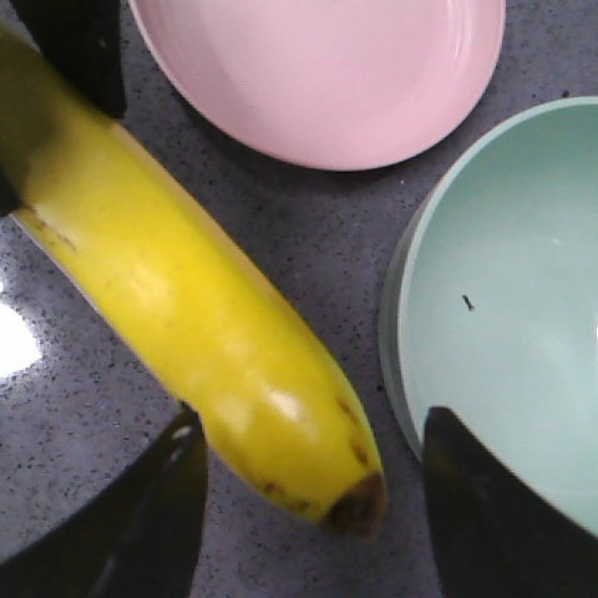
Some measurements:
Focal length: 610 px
left/right shift for the banana @ (173, 273) = Left by 3.4 cm.
tool-frame move to the plate @ (323, 62) = Right by 0.7 cm, then up by 6.8 cm, then forward by 24.3 cm.
fingertip-to-bowl @ (561, 310) distance = 26.2 cm.
hand-cam up/down offset from the tool axis to the banana @ (173, 273) = Up by 2.2 cm.
fingertip advance needed to reach the banana @ (173, 273) = 4.2 cm.
